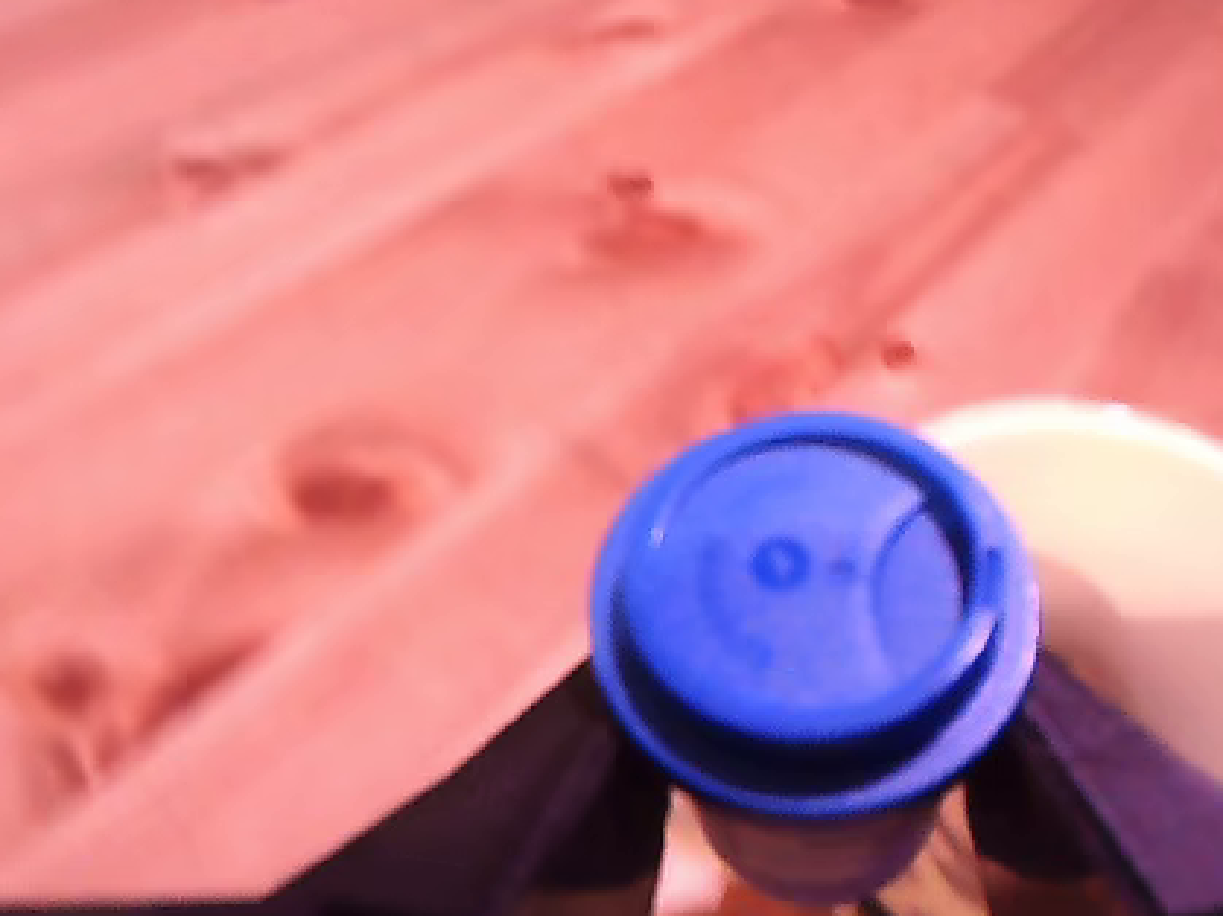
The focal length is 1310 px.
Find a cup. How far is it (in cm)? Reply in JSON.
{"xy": [815, 596], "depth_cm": 10.1}
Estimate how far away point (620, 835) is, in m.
0.101
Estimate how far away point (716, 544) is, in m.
0.105
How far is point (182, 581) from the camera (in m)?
0.283
